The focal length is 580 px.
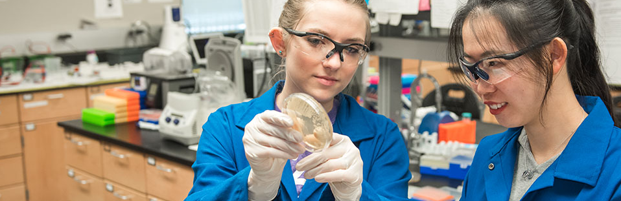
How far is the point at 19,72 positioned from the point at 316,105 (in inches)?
188

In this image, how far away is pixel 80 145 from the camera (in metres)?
3.27

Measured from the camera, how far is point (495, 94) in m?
1.07

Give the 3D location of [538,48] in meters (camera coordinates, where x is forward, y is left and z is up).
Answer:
(1.03, -0.41, 0.09)

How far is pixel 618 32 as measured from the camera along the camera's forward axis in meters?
1.75

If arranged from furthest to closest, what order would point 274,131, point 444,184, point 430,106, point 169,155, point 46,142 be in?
point 46,142, point 430,106, point 169,155, point 444,184, point 274,131

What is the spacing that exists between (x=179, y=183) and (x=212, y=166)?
1.52 metres

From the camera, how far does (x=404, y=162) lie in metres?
1.34

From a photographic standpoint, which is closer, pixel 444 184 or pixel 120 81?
pixel 444 184

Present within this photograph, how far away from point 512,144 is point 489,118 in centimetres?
430

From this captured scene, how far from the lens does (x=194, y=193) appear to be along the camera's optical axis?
1.24 metres

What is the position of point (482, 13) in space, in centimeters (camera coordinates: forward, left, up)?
(108, -32, 16)

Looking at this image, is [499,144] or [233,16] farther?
[233,16]

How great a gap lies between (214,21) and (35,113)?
2757 millimetres

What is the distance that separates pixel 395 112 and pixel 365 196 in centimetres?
145

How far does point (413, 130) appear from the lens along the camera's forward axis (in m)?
2.48

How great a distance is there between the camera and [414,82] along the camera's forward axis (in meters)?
2.54

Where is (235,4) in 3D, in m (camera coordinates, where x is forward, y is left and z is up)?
(7.14, 0.91, 1.17)

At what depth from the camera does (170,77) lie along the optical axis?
3.34 meters

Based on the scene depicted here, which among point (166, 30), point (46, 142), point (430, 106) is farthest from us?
point (166, 30)

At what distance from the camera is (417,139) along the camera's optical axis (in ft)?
8.08

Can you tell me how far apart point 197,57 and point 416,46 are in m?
2.66

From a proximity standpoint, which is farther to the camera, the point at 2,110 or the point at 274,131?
the point at 2,110
